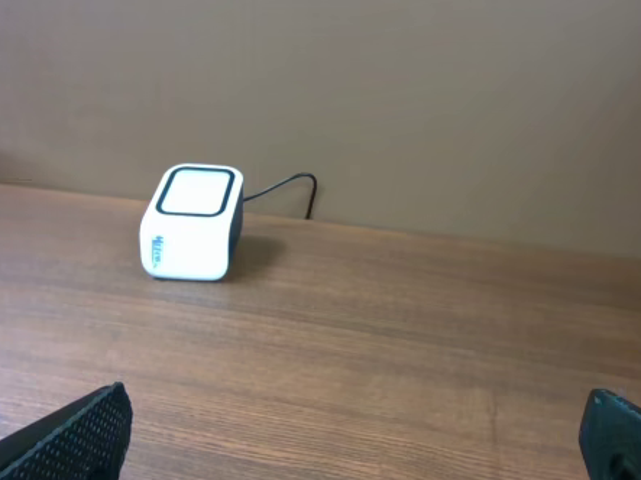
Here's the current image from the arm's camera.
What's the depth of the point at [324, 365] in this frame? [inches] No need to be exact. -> about 15 in
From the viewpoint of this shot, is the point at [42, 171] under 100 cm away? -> yes
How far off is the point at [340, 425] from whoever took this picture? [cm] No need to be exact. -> about 33 cm
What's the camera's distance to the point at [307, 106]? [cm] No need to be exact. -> about 58 cm
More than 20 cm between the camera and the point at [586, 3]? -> yes
